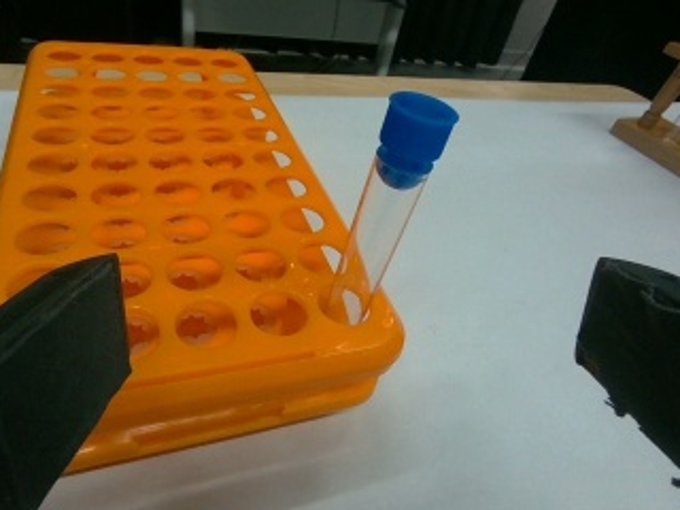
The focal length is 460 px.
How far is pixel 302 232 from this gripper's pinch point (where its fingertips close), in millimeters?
70

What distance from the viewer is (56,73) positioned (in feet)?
0.76

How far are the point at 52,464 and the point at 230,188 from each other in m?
0.14

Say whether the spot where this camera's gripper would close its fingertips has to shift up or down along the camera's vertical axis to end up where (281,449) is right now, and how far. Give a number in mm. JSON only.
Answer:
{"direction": "down", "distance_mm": 61}

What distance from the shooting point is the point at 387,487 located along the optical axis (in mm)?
160

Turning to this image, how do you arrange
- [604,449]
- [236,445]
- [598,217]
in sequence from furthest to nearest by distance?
1. [598,217]
2. [604,449]
3. [236,445]

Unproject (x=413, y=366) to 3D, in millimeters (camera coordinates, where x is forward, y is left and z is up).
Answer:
(202, -31, -48)

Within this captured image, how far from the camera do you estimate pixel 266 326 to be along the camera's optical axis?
0.15 m

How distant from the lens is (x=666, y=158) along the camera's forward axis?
42.4 centimetres

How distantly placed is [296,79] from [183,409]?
1.330 ft

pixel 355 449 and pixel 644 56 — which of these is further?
pixel 644 56

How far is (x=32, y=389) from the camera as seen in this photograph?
58mm

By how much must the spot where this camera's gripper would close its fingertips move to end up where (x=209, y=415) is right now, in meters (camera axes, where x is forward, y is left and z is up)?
(0.022, 0.041, -0.040)

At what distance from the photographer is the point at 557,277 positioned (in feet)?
0.89

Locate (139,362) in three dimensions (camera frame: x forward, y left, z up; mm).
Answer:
(122, 55, -29)

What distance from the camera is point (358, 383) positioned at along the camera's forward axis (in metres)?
0.16

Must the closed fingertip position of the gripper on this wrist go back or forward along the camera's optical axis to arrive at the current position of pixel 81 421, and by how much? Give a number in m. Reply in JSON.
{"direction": "back", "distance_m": 0.045}

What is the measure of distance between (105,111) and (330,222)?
127 millimetres

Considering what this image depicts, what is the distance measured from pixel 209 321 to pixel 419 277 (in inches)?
5.23

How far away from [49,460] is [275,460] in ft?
0.35

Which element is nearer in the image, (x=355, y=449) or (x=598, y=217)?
(x=355, y=449)

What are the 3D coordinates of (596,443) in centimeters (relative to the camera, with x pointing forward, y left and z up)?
(19.4, -10.4, -7.6)

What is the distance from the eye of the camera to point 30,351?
58mm

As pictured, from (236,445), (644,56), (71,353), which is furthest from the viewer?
(644,56)

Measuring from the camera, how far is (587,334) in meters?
0.09

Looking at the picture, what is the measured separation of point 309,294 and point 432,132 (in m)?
0.07

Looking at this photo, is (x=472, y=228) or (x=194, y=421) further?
(x=472, y=228)
